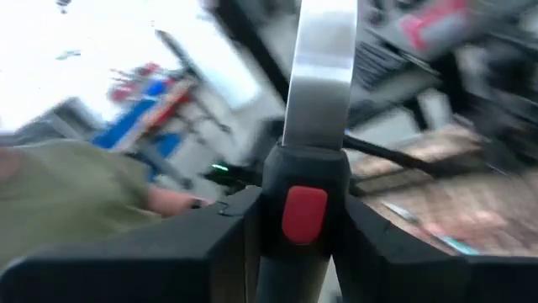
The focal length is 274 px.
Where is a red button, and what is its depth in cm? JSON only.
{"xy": [304, 216], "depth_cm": 8.2}
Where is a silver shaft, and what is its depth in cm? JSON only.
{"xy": [321, 66], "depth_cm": 9.1}
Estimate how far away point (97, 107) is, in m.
4.323
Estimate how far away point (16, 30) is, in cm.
380.6
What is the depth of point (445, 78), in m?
0.805
